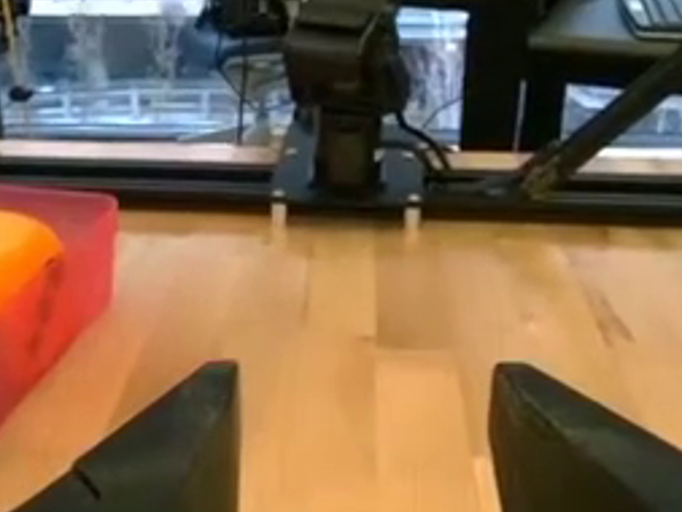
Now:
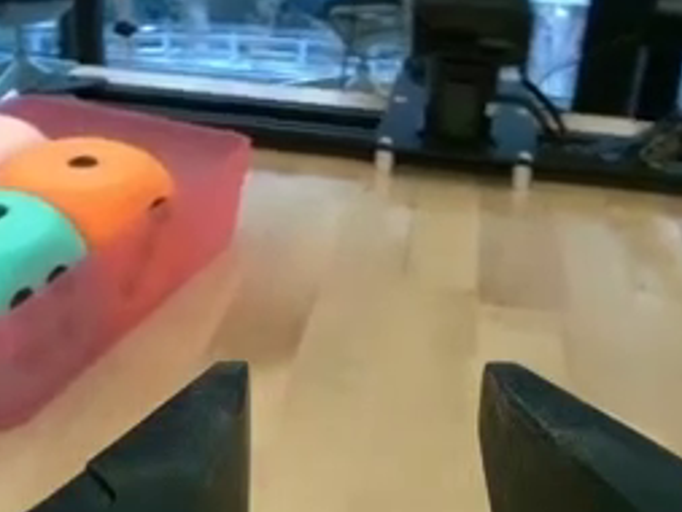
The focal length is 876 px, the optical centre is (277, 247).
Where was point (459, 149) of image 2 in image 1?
[350, 197]
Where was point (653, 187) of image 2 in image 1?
[537, 218]
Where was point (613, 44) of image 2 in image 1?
[492, 80]
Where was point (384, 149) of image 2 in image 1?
[278, 202]
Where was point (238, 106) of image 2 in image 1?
[131, 170]
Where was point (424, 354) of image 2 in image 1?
[326, 403]
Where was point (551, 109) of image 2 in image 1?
[436, 149]
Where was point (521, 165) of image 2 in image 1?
[411, 207]
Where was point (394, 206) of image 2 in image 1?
[291, 257]
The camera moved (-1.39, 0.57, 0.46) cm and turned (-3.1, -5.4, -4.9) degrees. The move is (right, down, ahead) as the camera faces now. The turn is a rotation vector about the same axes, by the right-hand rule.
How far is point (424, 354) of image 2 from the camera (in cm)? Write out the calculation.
Same point in image 1: (326, 403)
Lens distortion: small
Without the rotation = (326, 403) rotated by (3.1, 5.4, 4.9) degrees = (397, 363)
Parallax in x = 397 − 424 = -27 px
Pixels from centre = 397 − 277 = 120 px
Depth = (focal length × move right − pixels from centre × move ahead) / parallax = (876 × (-1.39) − 120 × 0.46) / (-27) = (-1217.64 − 55.2) / (-27) = -1272.84 / (-27) = 47.1 cm
